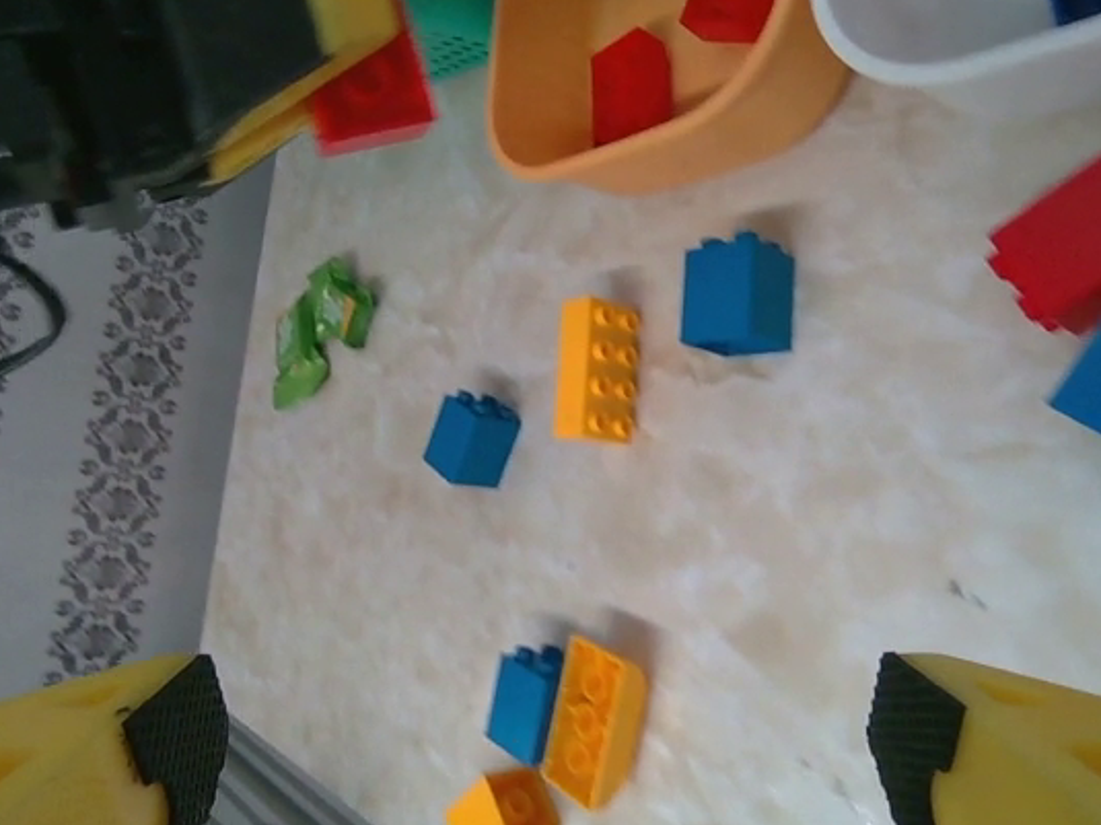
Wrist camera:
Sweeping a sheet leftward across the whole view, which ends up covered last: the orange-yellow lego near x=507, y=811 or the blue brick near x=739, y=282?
the orange-yellow lego
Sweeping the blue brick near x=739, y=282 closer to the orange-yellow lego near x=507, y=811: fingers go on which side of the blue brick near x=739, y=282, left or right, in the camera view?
right
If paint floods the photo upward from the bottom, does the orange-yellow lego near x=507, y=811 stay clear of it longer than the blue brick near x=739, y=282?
no
